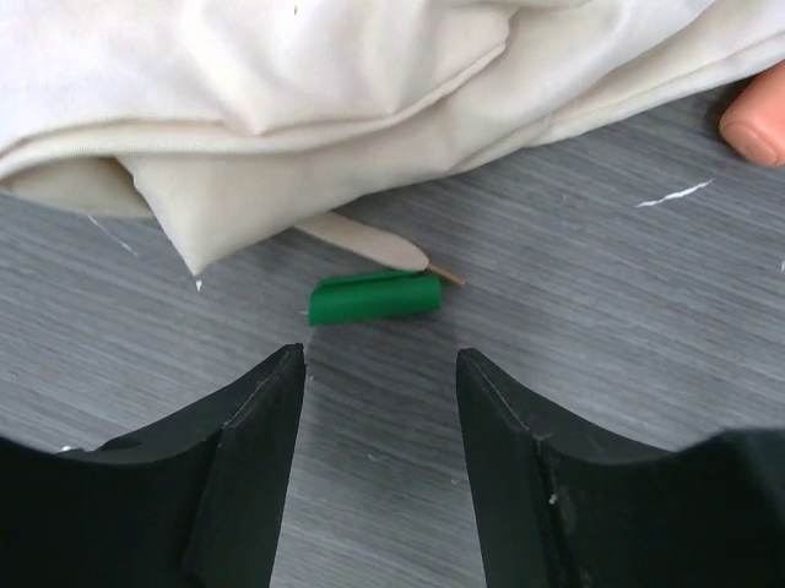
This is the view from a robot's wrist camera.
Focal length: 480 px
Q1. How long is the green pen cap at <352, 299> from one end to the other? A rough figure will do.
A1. About 4 centimeters.

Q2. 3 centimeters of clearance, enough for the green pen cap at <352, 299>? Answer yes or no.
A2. Yes.

